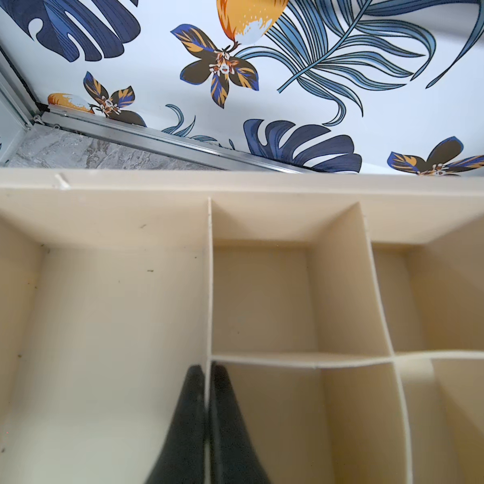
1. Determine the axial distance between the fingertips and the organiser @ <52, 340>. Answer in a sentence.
The along-axis distance from the fingertips to the organiser @ <52, 340> works out to 3.5 cm.
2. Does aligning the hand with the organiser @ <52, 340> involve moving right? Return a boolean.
False
